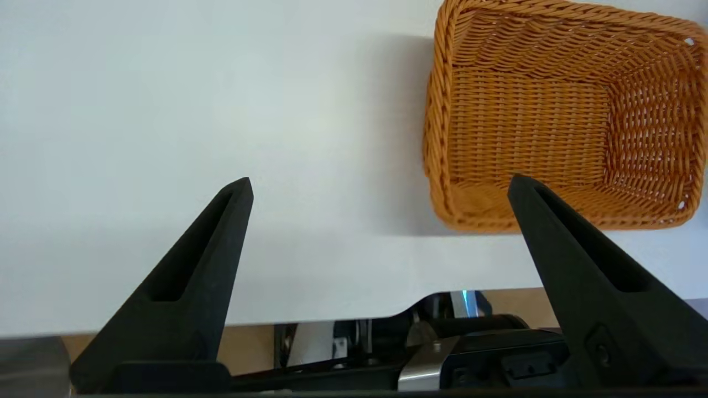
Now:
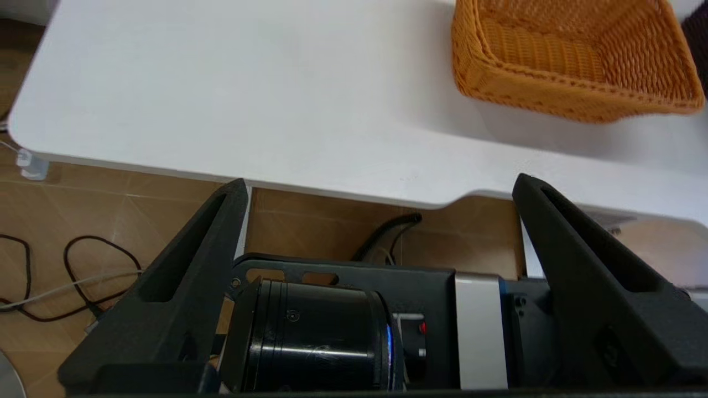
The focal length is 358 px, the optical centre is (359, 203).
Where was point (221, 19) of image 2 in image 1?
[129, 125]
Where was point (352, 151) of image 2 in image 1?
[301, 274]
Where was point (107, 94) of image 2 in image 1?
[15, 258]
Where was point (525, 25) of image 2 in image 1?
[525, 70]
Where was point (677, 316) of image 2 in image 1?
on the gripper
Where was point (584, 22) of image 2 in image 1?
[599, 65]
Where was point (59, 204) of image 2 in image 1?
hidden
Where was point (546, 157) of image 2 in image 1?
[516, 238]
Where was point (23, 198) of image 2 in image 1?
out of view
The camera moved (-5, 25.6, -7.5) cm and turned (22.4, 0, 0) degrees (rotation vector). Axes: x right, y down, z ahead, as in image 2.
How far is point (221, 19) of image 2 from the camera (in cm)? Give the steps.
In image 1: (129, 125)
Lens distortion: small
With the camera's turn undone = (129, 125) rotated by (-22.4, 0, 0) degrees = (131, 267)
Parallax in y = 267 - 19 = 248 px
Pixels from centre = 267 - 203 = 64 px
Depth = (focal length · move down - pixels from centre · move ahead) / parallax = (358 · 25.6 - 64 · (-7.5)) / 248 = (9164.8 - (-480)) / 248 = 9644.8 / 248 = 38.9 cm
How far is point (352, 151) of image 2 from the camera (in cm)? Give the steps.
In image 1: (301, 274)
Lens distortion: small
With the camera's turn undone = (301, 274) rotated by (-22.4, 0, 0) degrees = (291, 441)
Parallax in y = 441 - 151 = 290 px
Pixels from centre = 441 - 203 = 238 px
Depth = (focal length · move down - pixels from centre · move ahead) / parallax = (358 · 25.6 - 238 · (-7.5)) / 290 = (9164.8 - (-1785)) / 290 = 10949.8 / 290 = 37.8 cm
